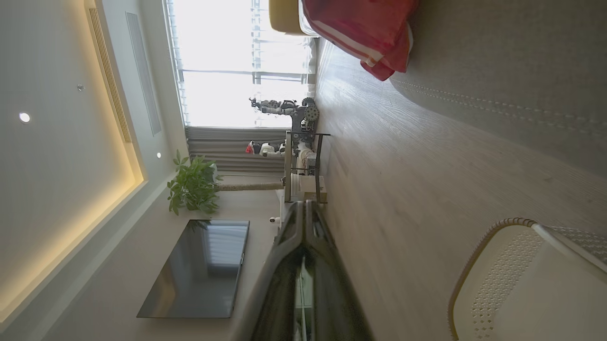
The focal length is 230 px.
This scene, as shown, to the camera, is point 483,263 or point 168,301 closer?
point 483,263

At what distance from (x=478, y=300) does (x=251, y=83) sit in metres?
4.009

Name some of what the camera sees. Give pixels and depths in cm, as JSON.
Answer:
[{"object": "dark screen", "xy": [199, 269], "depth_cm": 246.0}, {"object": "plant", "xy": [192, 186], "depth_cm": 373.3}]

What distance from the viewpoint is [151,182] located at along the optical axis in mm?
3880

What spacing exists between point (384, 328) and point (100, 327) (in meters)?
2.514

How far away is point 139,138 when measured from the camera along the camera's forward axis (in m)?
3.571

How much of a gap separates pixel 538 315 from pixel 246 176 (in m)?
4.021

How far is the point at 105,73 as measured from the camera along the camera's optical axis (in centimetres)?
296.3

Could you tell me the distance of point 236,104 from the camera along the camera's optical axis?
405.9 cm

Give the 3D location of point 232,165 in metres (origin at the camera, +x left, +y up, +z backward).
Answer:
(1.269, 0.078, -4.290)

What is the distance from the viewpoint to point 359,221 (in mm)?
1570

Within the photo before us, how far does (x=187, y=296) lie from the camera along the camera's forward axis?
2.214 metres

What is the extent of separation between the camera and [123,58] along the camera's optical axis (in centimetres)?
315.6

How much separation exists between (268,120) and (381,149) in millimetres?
3138

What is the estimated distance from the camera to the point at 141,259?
2.766 meters

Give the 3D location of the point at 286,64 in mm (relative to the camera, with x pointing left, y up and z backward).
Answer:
(250, 1674, -3722)

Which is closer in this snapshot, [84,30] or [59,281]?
[59,281]

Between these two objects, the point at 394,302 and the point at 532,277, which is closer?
the point at 532,277
